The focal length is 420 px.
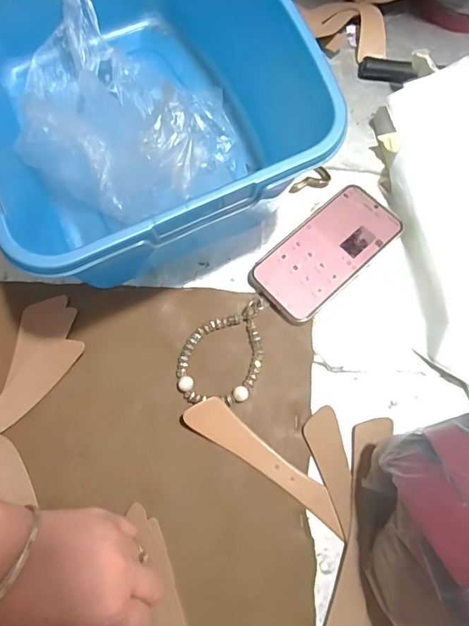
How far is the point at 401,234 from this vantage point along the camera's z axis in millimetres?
439

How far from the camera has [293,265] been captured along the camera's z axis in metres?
0.424

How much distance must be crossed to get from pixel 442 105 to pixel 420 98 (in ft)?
0.082

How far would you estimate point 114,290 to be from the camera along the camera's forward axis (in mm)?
407

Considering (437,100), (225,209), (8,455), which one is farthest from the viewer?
(437,100)

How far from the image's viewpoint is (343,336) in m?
0.425

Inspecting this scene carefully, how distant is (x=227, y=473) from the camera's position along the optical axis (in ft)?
1.262

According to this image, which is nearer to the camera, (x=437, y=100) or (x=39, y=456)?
(x=39, y=456)

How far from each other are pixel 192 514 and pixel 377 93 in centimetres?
49.5

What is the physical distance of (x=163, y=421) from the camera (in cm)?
39.3

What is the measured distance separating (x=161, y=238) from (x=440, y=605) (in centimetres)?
29.2

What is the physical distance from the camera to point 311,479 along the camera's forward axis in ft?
1.282

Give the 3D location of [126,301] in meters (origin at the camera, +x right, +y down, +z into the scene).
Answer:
(-0.106, -0.012, 0.407)

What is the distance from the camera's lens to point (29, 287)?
40.2 cm

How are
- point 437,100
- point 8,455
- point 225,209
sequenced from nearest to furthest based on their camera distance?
point 225,209
point 8,455
point 437,100

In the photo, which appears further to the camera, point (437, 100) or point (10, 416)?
point (437, 100)

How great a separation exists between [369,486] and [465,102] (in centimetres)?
40.4

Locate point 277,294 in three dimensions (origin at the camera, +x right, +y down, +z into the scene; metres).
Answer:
(0.041, -0.020, 0.416)

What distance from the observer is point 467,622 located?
27.6 centimetres

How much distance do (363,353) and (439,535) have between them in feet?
0.537

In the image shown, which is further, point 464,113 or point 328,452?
point 464,113

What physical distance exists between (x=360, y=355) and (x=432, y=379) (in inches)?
2.68

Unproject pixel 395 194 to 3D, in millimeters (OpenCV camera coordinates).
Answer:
(165, -124, 441)
